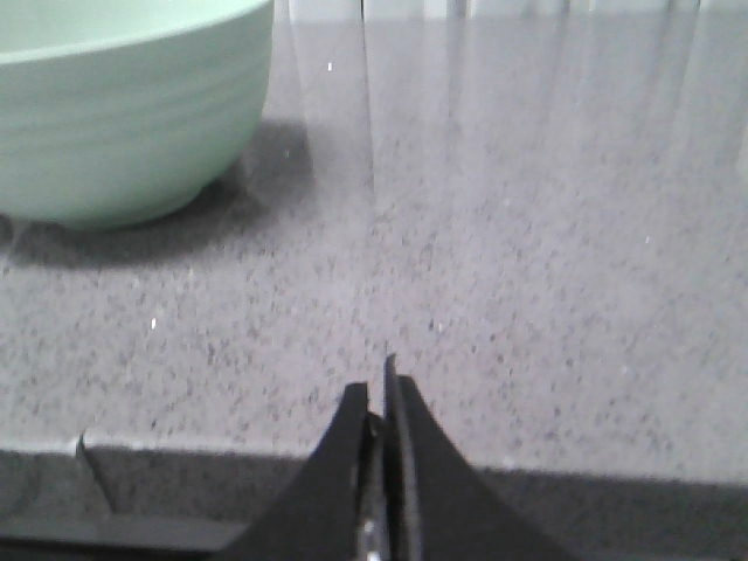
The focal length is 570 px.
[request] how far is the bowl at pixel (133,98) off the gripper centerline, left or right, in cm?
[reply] left by 9.7
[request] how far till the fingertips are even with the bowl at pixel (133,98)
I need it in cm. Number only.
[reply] 13.8
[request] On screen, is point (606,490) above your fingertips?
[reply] no
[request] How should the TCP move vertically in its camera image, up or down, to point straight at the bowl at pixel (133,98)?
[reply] up
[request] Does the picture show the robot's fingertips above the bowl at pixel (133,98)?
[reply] no
